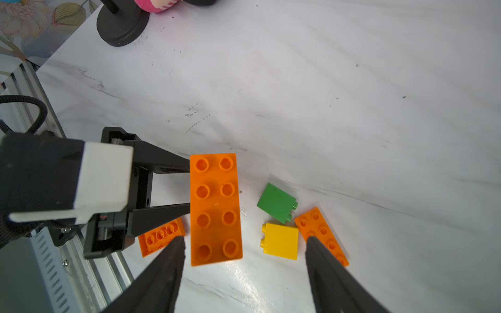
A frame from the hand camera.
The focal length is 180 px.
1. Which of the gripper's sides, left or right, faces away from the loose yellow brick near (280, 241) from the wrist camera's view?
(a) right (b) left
(b) left
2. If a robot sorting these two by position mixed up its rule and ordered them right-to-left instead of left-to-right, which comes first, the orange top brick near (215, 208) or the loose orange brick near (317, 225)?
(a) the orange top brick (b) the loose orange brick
(b) the loose orange brick
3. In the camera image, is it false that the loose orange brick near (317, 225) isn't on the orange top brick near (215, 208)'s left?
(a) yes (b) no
(b) no
